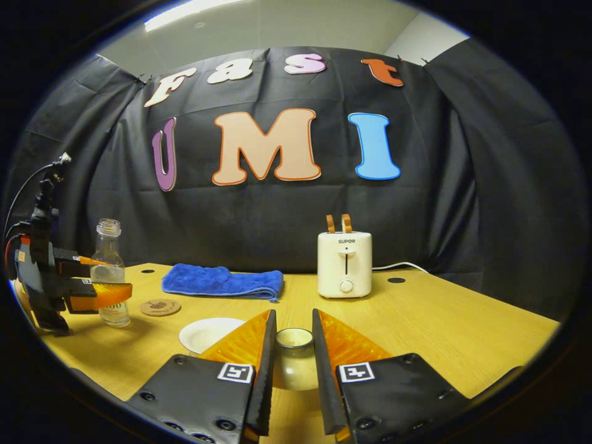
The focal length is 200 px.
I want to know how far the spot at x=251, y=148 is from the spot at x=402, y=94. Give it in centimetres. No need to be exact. Around 75 cm.
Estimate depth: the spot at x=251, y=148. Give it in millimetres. Looks like 662 mm.
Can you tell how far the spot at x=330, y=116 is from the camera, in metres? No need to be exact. I'd estimate 0.66 m.
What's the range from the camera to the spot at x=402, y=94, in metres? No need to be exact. It's roughly 0.63 m from the lens.
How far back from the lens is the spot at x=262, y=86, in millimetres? The camera is 667 mm from the spot at x=262, y=86.
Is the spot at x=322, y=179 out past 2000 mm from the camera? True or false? false
